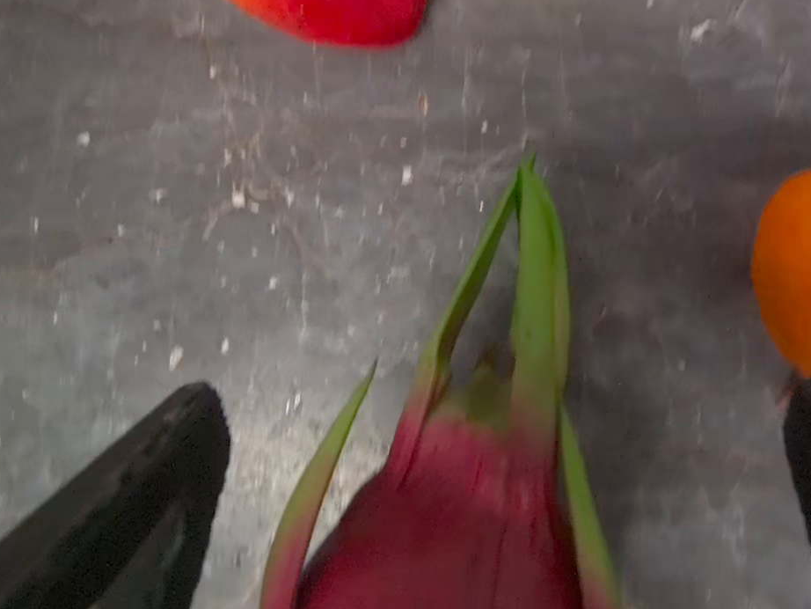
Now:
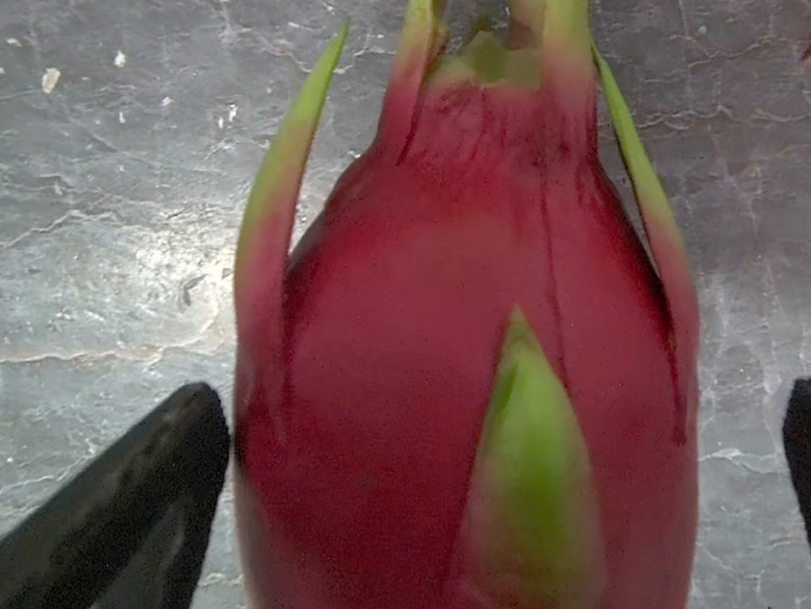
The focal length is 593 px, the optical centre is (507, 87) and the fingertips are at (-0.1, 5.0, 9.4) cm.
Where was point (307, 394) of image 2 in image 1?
out of view
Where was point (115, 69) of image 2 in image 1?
[220, 354]
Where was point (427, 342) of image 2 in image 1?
out of view
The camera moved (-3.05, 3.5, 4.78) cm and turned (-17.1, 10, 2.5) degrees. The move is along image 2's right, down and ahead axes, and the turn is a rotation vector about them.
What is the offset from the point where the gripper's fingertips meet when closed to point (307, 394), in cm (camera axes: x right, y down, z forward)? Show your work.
Same point in image 1: out of view, so can't triangulate
Depth ≈ 8.6 cm
Right of the camera ≈ -2.9 cm
Down from the camera ≈ 4.2 cm
Offset = (right, down, depth) − fingertips = (-2.9, 4.2, 8.6) − (-0.1, 5.0, 9.4) = (-2.8, -0.8, -0.8) cm
Would the fingertips close on that exact spot? maybe
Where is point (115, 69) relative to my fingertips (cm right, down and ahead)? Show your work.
Same point in image 1: (220, 354)
Lens distortion: small, but non-square pixels can throw off triangulation
Depth ≈ 15.6 cm
Right of the camera = (x − centre x) × depth ÷ focal length = (115 − 507) × 15.6 ÷ 593 = -10.3 cm
Down from the camera = (y − centre y) × depth ÷ focal length = (69 − 87) × 15.6 ÷ 593 = -0.5 cm
Offset = (right, down, depth) − fingertips = (-10.3, -0.5, 15.6) − (-0.1, 5.0, 9.4) = (-10.2, -5.5, 6.2) cm
Would the fingertips close on that exact spot? no
